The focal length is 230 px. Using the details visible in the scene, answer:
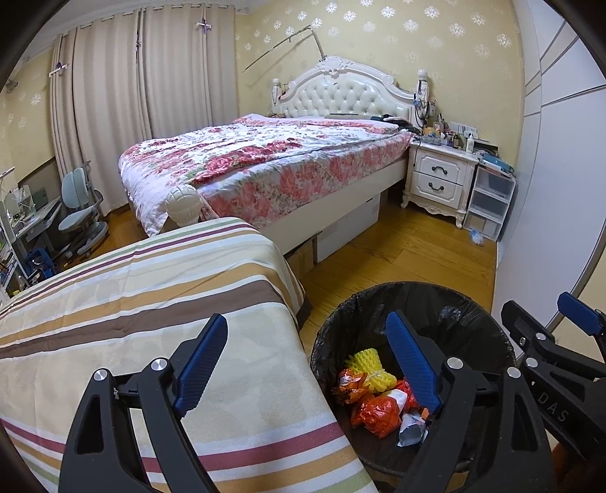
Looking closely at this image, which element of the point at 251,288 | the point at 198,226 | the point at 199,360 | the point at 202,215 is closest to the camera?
the point at 199,360

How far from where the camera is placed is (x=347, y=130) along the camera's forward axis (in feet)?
4.06

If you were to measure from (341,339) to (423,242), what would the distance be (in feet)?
4.38

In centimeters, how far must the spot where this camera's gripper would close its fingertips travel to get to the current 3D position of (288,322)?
7.7

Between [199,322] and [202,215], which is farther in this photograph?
[202,215]

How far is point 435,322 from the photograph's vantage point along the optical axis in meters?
0.30

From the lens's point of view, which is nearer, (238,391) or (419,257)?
(238,391)

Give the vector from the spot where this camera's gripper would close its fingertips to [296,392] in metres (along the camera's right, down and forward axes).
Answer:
(-0.007, 0.063, 0.013)

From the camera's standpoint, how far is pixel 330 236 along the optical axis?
4.020 ft

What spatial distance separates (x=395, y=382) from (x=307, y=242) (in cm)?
86.5

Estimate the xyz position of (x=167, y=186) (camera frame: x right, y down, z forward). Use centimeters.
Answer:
(-39.2, -19.2, 55.2)

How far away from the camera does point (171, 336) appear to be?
0.579 feet

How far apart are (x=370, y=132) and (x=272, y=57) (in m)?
2.23

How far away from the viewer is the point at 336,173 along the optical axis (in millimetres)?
969

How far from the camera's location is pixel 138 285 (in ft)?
0.75

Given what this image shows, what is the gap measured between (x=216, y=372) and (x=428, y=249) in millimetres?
1450

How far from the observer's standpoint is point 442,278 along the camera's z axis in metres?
1.11

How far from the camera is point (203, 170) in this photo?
615 mm

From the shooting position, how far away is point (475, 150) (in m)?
1.32

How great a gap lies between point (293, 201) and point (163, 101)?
2.52m

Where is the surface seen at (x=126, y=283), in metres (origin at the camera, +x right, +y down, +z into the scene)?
(-0.232, 0.036, 0.233)

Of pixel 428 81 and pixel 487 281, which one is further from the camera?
pixel 428 81

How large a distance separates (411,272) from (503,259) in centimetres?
65.4

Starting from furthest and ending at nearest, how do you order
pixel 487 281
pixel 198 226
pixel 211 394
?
pixel 487 281
pixel 198 226
pixel 211 394

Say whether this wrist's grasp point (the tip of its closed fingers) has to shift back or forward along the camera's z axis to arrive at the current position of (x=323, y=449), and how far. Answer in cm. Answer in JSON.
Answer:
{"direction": "back", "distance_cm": 2.2}

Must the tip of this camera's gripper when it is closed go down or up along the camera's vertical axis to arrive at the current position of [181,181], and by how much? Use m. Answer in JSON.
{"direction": "up", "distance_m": 0.242}

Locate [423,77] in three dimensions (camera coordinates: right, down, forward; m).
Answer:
(0.994, -1.511, 1.352)
